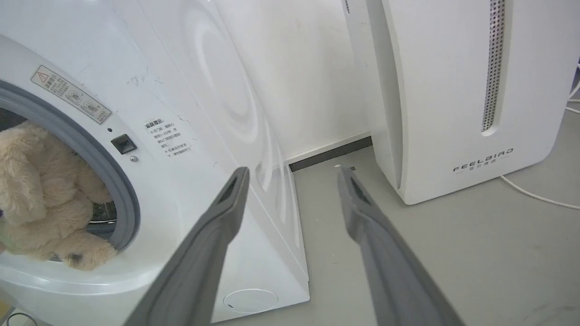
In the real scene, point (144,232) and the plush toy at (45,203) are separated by 13.7 centimeters, point to point.
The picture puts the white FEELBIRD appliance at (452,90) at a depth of 40.2 centimeters.
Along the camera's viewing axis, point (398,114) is 47.1 centimeters out.
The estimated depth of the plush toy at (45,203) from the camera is 30.2 centimeters.
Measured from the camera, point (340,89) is 74.9 centimeters away.
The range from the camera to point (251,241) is 35.8 centimeters.
